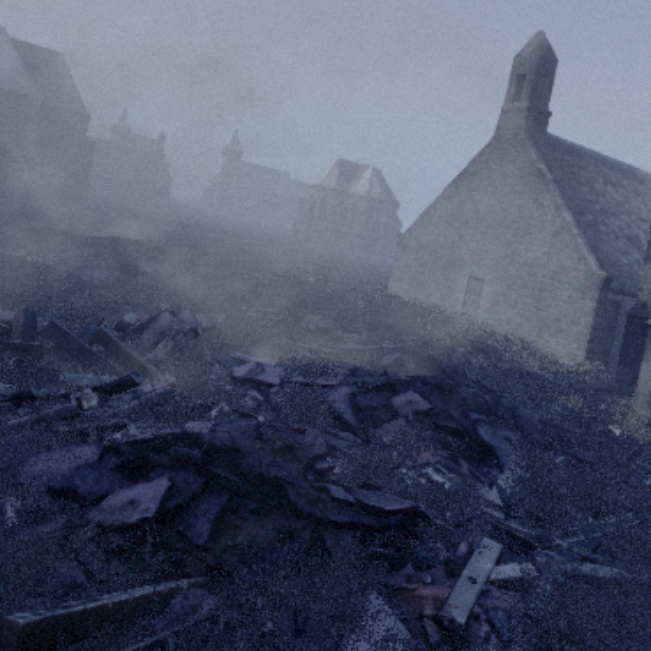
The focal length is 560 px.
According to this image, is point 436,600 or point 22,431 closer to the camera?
point 436,600

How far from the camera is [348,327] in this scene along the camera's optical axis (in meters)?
16.9

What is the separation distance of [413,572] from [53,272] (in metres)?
13.3

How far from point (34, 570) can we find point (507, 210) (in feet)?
70.0

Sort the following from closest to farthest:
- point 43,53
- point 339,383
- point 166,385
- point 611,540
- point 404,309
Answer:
point 611,540
point 166,385
point 339,383
point 404,309
point 43,53

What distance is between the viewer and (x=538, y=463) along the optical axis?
7.89 meters

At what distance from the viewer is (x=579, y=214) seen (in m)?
20.1

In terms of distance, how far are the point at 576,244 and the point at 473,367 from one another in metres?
7.86

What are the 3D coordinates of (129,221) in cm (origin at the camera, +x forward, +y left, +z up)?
(4516, 1458, 829)

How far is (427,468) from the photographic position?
7.60 metres

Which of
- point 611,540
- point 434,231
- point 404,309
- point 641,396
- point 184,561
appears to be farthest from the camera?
point 434,231

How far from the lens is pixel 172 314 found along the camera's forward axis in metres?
11.6

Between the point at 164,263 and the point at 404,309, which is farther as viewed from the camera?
the point at 404,309

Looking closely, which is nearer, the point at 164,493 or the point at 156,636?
the point at 156,636

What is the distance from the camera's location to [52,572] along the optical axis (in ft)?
14.3

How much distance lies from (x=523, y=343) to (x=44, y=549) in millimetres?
16743

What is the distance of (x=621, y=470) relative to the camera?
27.2 feet

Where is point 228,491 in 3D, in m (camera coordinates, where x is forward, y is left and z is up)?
(5.35, 0.78, -1.38)

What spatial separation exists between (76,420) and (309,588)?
3413 millimetres

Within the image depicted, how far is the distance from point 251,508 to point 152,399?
10.2 ft

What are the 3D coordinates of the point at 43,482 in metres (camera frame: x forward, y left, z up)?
(5.50, 2.33, -1.26)

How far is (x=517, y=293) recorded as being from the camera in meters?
21.3

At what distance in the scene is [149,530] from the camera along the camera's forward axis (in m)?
4.89
